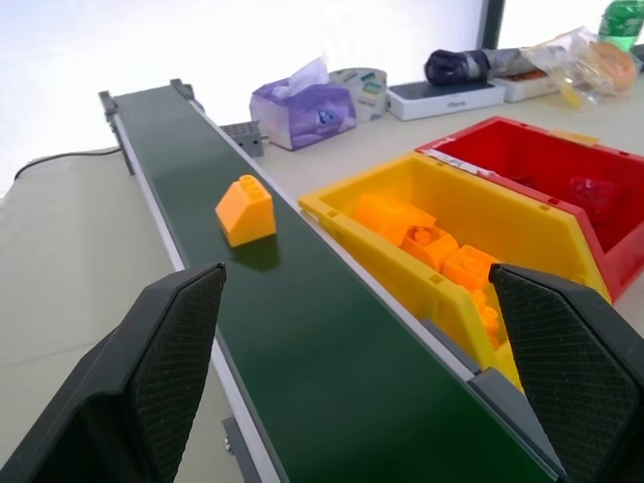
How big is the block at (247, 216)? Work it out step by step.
True span ≈ 3.9 cm
Edge pixels: (235, 181), (255, 239)
Span in pixels = √((255 − 235)² + (239 − 181)²) = 61 px
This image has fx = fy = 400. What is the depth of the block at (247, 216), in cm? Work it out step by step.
Depth = focal length × true span ÷ span in pixels = 400 × 3.9 ÷ 61 = 25.6 cm
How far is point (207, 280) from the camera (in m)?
0.091
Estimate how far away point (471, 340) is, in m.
0.191
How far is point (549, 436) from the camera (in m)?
0.078
